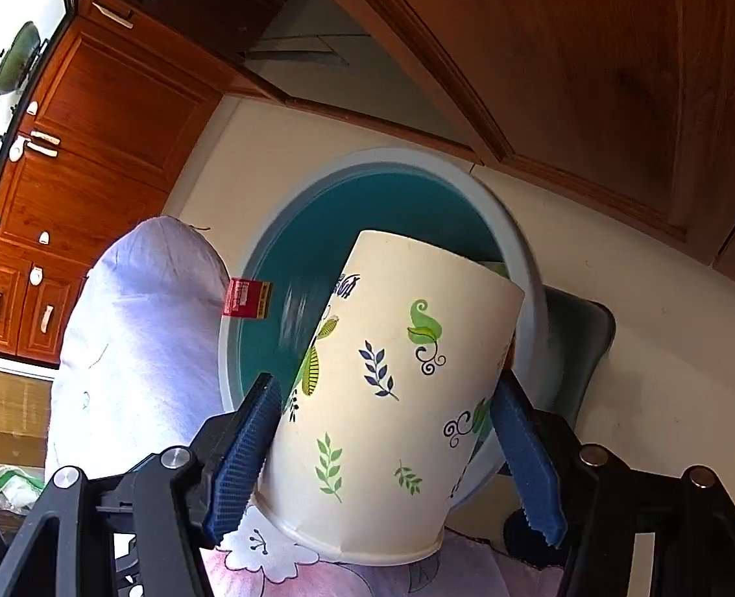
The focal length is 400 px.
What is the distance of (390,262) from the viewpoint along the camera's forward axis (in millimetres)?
96

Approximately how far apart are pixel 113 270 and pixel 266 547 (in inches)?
14.24

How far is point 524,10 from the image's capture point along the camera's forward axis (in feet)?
0.636

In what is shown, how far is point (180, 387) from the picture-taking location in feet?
0.969

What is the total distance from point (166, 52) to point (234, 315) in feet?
3.649

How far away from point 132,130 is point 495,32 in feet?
4.259

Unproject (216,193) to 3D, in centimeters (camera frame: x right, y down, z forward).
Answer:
(-49.1, -33.4, 119.8)

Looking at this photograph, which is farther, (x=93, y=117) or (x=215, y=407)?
(x=93, y=117)

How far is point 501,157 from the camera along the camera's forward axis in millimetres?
505

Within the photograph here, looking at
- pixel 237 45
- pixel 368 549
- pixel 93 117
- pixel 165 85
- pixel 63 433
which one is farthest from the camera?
pixel 165 85

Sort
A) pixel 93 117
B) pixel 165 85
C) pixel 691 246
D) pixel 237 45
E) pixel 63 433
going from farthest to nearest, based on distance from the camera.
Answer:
pixel 165 85, pixel 93 117, pixel 237 45, pixel 63 433, pixel 691 246

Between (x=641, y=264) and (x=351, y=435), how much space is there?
55.7 cm

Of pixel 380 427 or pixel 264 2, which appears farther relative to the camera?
pixel 264 2

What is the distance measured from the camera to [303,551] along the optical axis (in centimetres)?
21.9

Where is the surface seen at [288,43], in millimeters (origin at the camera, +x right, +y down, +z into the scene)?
(-120, -369, 487)

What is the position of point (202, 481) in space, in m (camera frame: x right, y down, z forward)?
(-0.035, 0.039, 0.073)

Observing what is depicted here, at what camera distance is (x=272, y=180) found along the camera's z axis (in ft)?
3.369

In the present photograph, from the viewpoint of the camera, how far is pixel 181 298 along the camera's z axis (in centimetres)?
41.4

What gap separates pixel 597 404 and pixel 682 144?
0.392 meters

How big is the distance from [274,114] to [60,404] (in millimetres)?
974

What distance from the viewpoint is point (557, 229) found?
562 mm

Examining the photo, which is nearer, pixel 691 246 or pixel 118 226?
pixel 691 246

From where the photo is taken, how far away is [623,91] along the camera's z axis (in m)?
0.211
